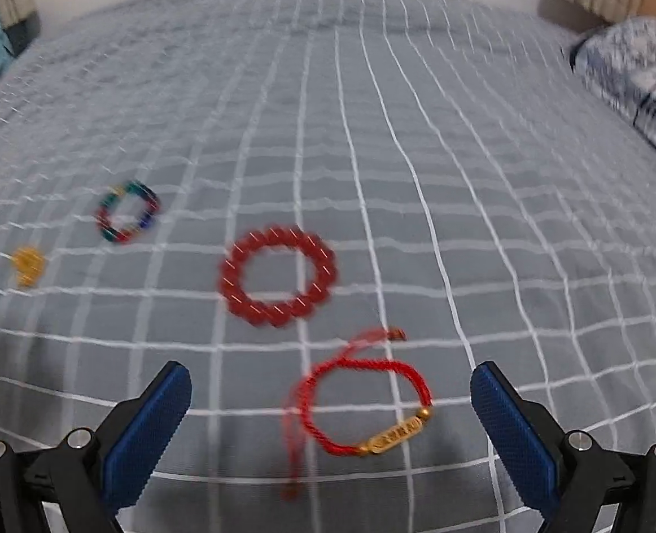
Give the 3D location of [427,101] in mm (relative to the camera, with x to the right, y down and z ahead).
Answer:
(128, -213, 402)

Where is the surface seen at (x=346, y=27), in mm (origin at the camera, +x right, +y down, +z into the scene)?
(36, -498, 603)

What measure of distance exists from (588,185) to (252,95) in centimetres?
41.0

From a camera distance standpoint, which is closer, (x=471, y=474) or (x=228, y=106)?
(x=471, y=474)

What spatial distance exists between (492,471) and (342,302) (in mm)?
132

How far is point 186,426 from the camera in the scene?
158 mm

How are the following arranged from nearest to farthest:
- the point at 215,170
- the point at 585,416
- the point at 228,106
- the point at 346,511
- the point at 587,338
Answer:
1. the point at 346,511
2. the point at 585,416
3. the point at 587,338
4. the point at 215,170
5. the point at 228,106

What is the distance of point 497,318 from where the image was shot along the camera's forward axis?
203 millimetres

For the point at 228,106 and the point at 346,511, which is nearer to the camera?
the point at 346,511

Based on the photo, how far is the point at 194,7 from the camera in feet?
2.162

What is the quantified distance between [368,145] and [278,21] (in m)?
0.520

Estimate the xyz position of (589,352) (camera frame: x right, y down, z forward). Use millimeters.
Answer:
(183, 60, 189)

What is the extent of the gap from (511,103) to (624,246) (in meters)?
0.298

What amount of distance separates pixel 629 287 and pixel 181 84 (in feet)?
1.932

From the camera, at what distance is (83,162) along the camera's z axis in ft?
0.974

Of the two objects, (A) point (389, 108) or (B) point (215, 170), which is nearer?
(B) point (215, 170)

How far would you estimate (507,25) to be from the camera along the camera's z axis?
0.659 metres

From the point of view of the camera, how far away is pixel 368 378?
179 mm

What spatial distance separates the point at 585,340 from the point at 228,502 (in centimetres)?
24.7

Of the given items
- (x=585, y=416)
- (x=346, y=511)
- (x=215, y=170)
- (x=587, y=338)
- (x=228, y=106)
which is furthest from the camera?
(x=228, y=106)

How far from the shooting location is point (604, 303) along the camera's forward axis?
20.5 centimetres

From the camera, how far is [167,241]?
9.02 inches

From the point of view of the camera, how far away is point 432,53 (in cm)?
53.8
